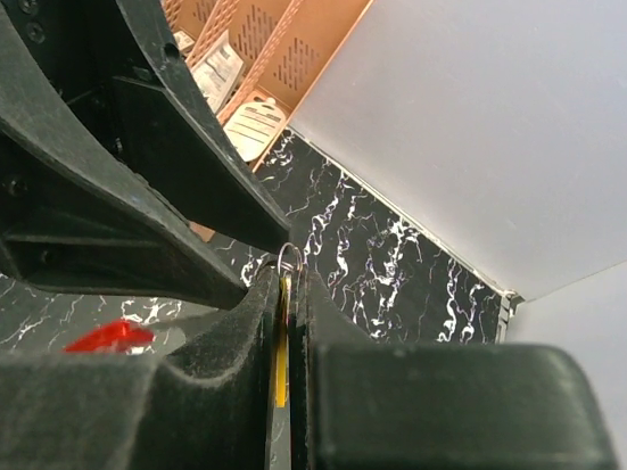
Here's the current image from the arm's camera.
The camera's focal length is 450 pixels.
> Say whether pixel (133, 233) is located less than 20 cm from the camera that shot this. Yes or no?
yes
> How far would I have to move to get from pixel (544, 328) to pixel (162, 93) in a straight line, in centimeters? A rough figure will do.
about 82 cm
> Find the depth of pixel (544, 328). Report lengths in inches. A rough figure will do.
about 31 in
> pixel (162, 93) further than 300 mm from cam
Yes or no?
no
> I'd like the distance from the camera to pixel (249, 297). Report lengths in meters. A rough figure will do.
about 0.12 m
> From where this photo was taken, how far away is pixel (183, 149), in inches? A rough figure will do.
about 6 in
